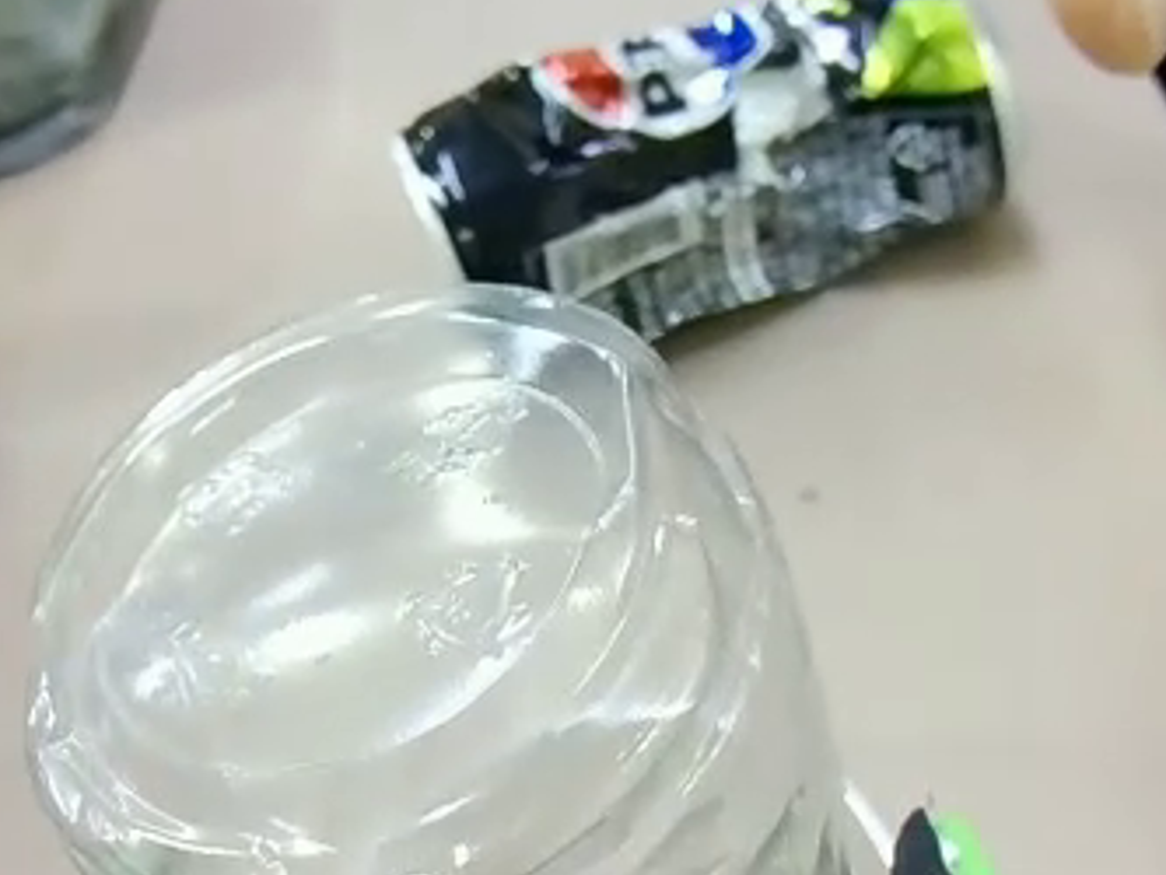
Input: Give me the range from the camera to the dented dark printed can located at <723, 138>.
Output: Approximately 21.4 centimeters.
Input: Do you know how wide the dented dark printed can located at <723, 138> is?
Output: Maybe 5.2 centimeters.
